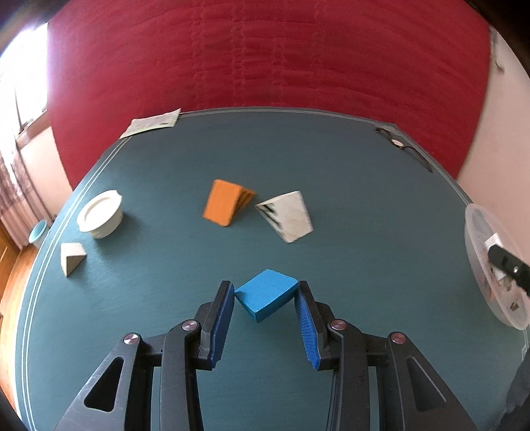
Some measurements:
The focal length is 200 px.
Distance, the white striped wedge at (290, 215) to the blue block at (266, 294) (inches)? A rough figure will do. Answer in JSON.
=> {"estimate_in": 4}
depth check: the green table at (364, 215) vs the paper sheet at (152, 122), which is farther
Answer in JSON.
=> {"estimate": "paper sheet"}
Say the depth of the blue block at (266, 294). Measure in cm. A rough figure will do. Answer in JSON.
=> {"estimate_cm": 11}
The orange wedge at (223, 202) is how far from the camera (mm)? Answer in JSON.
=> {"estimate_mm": 191}
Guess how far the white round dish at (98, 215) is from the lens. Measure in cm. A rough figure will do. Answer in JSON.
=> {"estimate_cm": 17}
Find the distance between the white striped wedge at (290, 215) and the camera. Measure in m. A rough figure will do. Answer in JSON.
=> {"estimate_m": 0.18}
